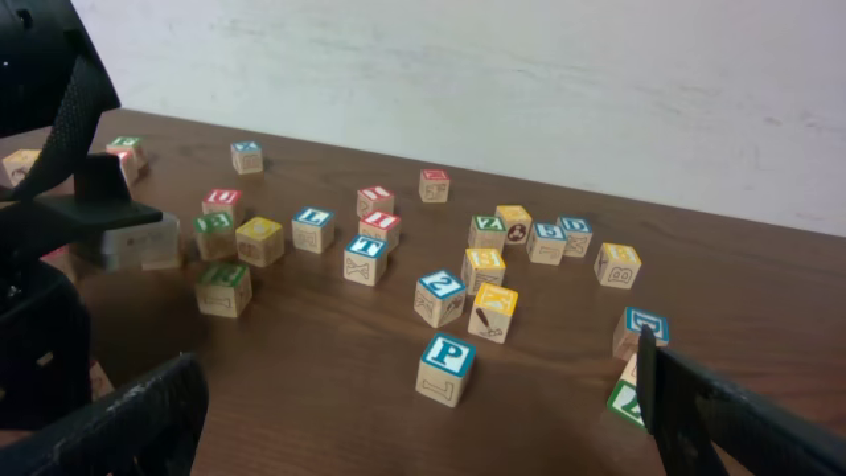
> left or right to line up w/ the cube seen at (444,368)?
Right, I think.
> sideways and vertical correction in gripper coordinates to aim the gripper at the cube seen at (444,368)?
Shift 0.015 m to the right and 0.116 m down.
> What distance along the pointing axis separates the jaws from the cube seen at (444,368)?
Roughly 0.139 m ahead of the tips.
